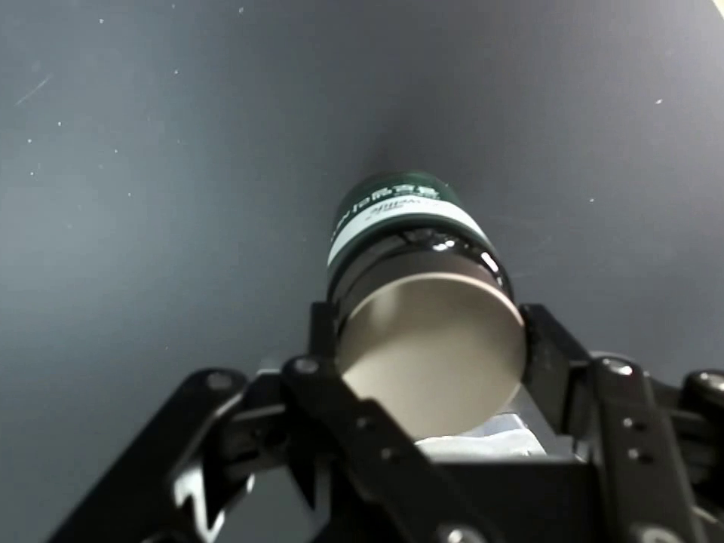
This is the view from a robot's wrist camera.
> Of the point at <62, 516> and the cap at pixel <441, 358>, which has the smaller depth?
The cap at pixel <441, 358>.
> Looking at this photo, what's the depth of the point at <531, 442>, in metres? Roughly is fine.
0.42 metres.
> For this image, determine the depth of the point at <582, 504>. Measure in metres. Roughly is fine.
0.09 metres.
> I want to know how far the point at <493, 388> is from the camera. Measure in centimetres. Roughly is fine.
16 centimetres.
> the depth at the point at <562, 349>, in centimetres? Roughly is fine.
14 centimetres.
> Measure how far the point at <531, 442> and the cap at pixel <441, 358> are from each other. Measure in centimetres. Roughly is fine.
30 centimetres.
